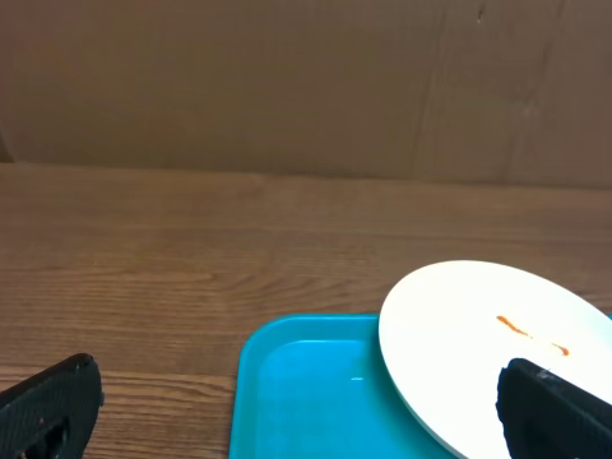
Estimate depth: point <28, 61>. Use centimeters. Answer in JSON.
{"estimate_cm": 56}
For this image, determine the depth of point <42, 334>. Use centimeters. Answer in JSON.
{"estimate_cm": 32}
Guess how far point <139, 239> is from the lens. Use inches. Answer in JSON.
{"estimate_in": 18}
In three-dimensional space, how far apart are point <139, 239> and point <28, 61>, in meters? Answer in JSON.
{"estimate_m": 0.34}
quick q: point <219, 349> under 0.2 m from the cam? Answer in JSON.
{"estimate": false}
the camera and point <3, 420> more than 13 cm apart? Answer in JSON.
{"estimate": false}
